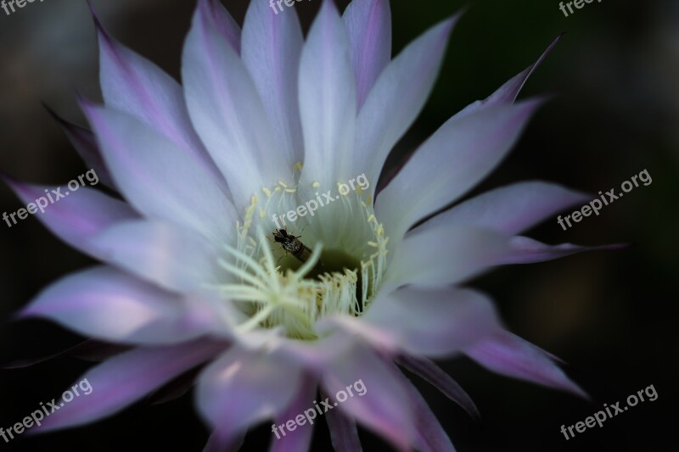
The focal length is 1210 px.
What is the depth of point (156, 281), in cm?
18.4
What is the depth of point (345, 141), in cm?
20.7
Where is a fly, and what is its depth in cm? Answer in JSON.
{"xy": [294, 246], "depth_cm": 21.4}
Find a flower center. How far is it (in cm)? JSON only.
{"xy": [305, 259], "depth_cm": 21.9}
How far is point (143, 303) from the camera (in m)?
0.183
